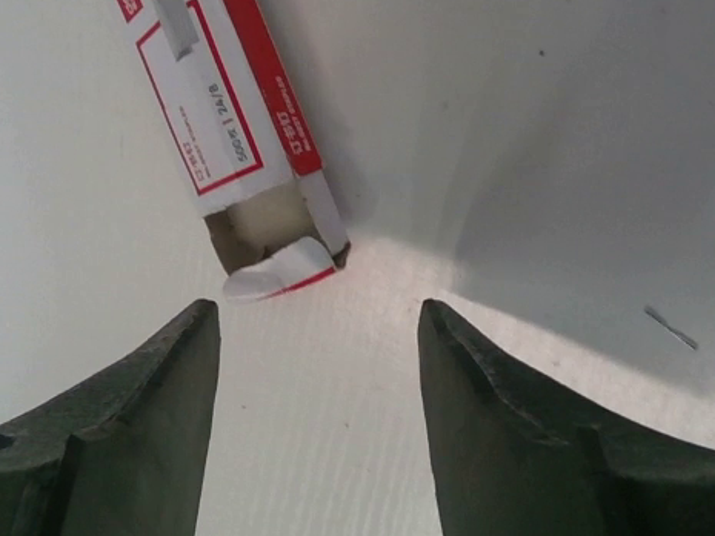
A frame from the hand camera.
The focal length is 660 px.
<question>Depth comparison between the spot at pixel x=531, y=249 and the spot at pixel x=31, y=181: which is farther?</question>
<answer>The spot at pixel x=31, y=181</answer>
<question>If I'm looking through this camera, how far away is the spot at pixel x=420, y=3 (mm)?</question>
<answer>141 mm</answer>
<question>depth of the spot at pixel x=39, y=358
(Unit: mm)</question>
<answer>257 mm</answer>
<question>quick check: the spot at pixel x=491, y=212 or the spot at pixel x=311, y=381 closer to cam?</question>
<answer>The spot at pixel x=491, y=212</answer>
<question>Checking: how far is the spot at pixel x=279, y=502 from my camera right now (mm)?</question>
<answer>217 mm</answer>
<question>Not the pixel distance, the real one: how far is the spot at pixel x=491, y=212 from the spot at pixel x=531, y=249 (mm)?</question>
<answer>12 mm</answer>
